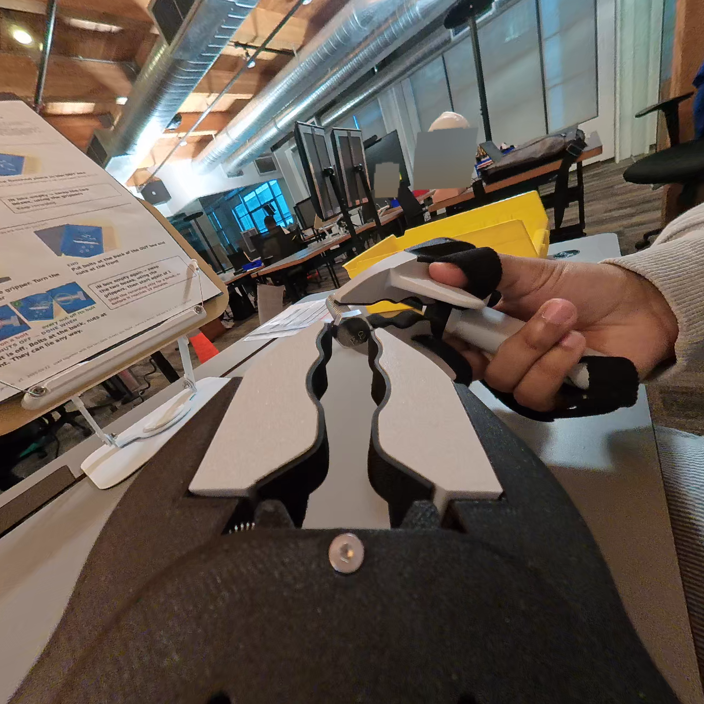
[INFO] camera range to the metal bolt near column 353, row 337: 14 centimetres
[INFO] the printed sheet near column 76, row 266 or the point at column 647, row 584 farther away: the printed sheet near column 76, row 266
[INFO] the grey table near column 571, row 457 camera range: 19 centimetres
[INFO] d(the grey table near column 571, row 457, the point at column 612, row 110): 699 centimetres
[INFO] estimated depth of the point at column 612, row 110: 457 centimetres
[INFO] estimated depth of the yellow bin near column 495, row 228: 37 centimetres
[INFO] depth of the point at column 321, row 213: 113 centimetres
